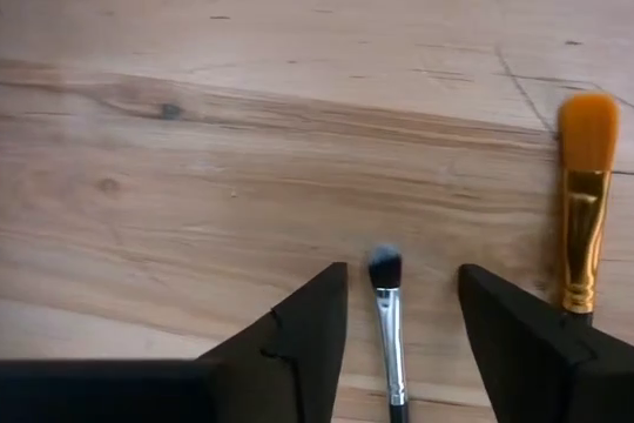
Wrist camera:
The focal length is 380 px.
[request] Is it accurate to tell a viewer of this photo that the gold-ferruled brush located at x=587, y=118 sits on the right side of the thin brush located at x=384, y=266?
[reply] Yes
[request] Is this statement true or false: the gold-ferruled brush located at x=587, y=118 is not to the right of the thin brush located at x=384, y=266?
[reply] False
